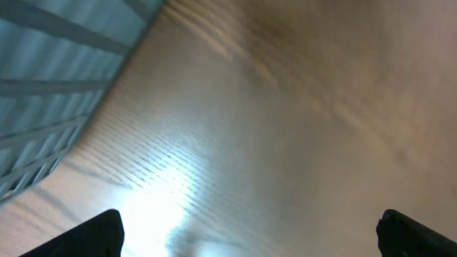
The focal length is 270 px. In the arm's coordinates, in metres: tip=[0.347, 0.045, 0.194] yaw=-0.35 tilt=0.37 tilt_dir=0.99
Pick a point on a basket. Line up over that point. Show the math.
Basket: at (35, 75)
Spot straight below the gripper: (230, 143)
Error right in the image: about -0.105 m
Error up in the image: about 0.058 m
Image right, in the arm's axes = (cos(yaw), sin(yaw)) = (cos(-0.35), sin(-0.35)) = (0.939, -0.343)
Image up, in the arm's axes = (-sin(yaw), cos(yaw)) = (0.343, 0.939)
Move = error right * image right + error up * image up = -0.105 * (0.939, -0.343) + 0.058 * (0.343, 0.939) = (-0.079, 0.090) m
Goal = tip + move = (0.347, 0.045) + (-0.079, 0.090) = (0.268, 0.135) m
Distance to move = sqrt((-0.079)^2 + 0.090^2) = 0.120 m
Lined up to begin with (within 0.02 m)? 0.120 >= 0.02, so no
